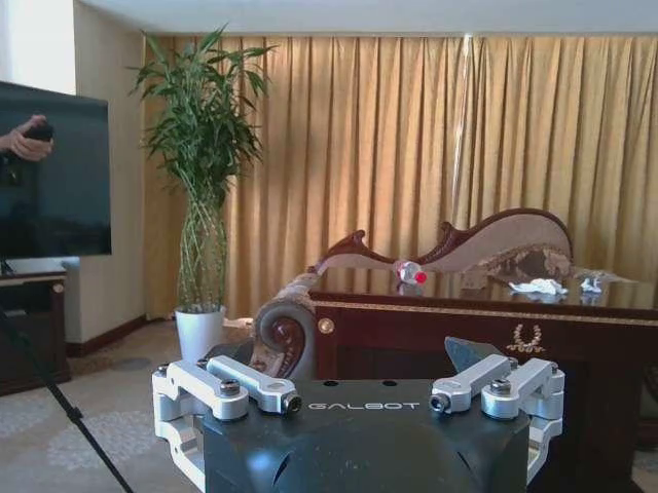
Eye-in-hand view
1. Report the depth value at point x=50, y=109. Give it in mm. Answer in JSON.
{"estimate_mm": 2198}
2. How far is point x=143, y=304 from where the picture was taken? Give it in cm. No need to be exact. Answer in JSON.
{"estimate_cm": 338}
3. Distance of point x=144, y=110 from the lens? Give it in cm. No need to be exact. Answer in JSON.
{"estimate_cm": 323}
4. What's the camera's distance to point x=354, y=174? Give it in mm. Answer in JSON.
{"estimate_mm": 3178}
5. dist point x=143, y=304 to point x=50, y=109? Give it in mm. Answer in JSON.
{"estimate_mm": 1708}
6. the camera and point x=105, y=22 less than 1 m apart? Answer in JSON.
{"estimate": false}
